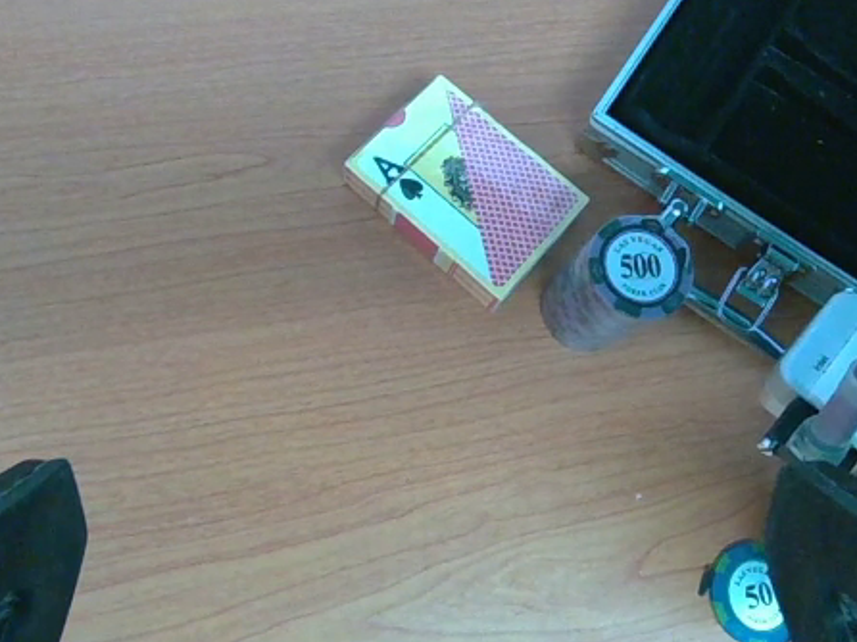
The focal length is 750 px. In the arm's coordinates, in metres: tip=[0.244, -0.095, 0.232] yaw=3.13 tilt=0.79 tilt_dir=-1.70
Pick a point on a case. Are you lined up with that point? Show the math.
Case: pixel (821, 106)
Where the gripper would land if it went straight down: (363, 512)
Offset right in the image ≈ 0.221 m
Offset up in the image ≈ 0.188 m
Image right, in the arm's axes = (cos(yaw), sin(yaw)) = (cos(3.13), sin(3.13)) = (-1.000, 0.012)
Image up, in the arm's axes = (-sin(yaw), cos(yaw)) = (-0.012, -1.000)
Move = offset right × image right + offset up × image up = 0.221 × (-1.000, 0.012) + 0.188 × (-0.012, -1.000) = (-0.223, -0.185) m
Target = tip + move = (0.244, -0.095) + (-0.223, -0.185) = (0.021, -0.280) m
Length of the move = √((-0.223)² + (-0.185)²) = 0.290 m
Lined up (within 0.02 m)? 0.290 ≥ 0.02, so no
